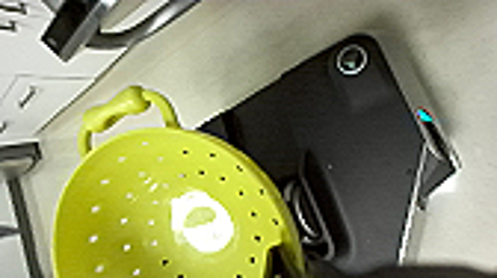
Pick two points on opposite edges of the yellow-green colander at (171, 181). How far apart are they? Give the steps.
Real span ≈ 12.0 cm
Opposite edges: (69, 181), (270, 181)
Apparent span = 270 - 69 = 201 px
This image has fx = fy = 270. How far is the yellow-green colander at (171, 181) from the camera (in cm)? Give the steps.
Distance from the camera = focal length × real span / apparent span = 270 × 12.0 / 201 = 16.1 cm
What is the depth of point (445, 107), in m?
0.671
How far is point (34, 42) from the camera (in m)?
1.047
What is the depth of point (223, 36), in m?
1.031
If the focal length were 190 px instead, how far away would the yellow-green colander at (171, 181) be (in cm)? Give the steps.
Distance from the camera = focal length × real span / apparent span = 190 × 12.0 / 201 = 11.3 cm
